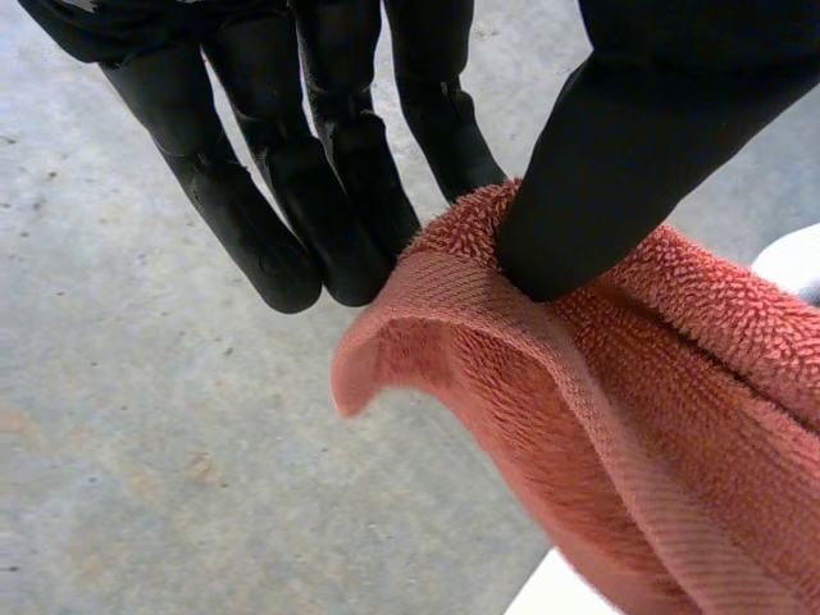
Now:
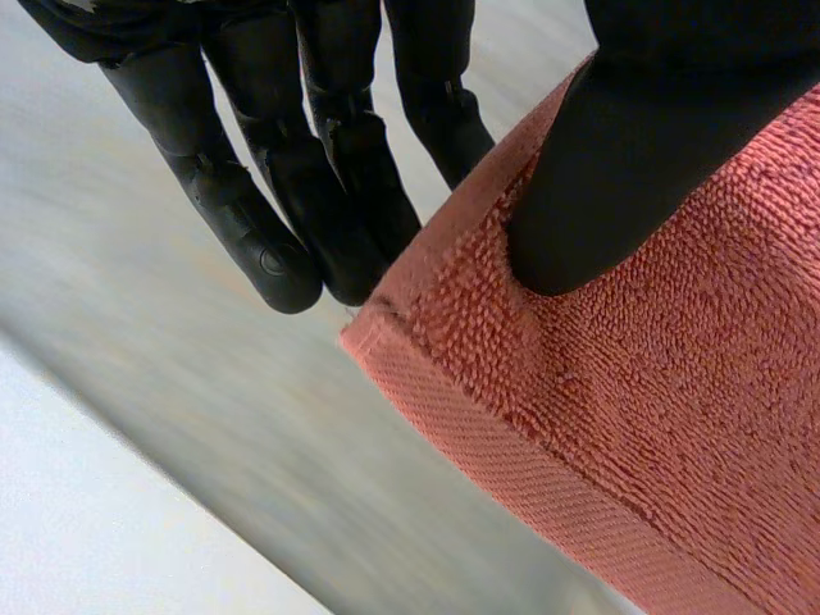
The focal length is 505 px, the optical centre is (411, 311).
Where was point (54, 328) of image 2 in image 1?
out of view
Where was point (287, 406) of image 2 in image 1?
[61, 571]
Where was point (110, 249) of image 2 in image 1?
out of view
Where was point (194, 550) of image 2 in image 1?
out of view
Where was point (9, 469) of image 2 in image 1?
out of view
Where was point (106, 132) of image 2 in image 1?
out of view
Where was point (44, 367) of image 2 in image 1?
out of view
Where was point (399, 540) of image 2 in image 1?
out of view
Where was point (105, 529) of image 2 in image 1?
out of view
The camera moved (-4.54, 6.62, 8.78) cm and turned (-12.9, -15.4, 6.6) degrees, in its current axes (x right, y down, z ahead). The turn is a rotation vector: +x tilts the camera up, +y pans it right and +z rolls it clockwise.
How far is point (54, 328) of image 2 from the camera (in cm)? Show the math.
Match in image 1: out of view, so can't triangulate
Estimated depth ≈ 57.3 cm
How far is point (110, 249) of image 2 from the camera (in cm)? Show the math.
Match in image 1: out of view, so can't triangulate
Estimated depth ≈ 57.3 cm
